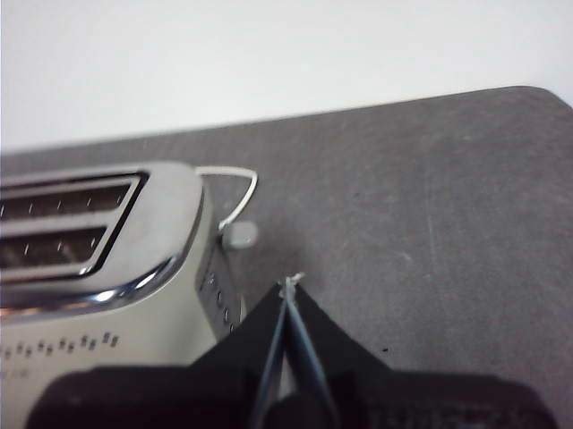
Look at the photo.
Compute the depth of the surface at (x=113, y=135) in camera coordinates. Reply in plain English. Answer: Seen from the camera, the surface at (x=113, y=135) lies at a depth of 84.6 cm.
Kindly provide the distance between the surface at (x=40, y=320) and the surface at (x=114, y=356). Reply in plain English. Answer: The direct distance between the surface at (x=40, y=320) and the surface at (x=114, y=356) works out to 4.8 cm.
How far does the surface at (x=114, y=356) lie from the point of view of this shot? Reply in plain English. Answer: The camera is separated from the surface at (x=114, y=356) by 25.0 cm.
